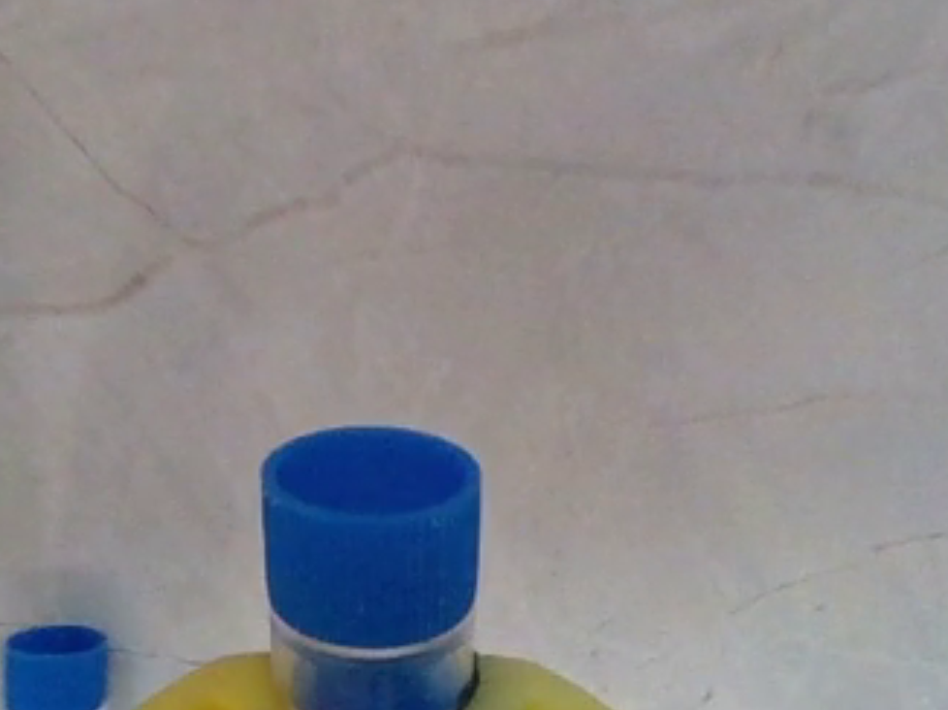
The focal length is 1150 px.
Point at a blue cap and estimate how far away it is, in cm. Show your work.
Position in the image: (367, 507)
Edges: (370, 429), (370, 647)
Size in the image = 647 - 429 = 218 px
Physical size ≈ 1.6 cm
Distance = focal length × physical size / size in the image = 1150 × 1.6 / 218 = 8.4 cm
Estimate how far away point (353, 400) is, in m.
0.170
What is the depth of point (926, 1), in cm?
15.5
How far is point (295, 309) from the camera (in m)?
0.170
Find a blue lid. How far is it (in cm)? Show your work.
Position in the image: (50, 661)
Edges: (4, 673), (106, 673)
Size in the image = 106 - 4 = 102 px
Physical size ≈ 1.5 cm
Distance = focal length × physical size / size in the image = 1150 × 1.5 / 102 = 16.9 cm
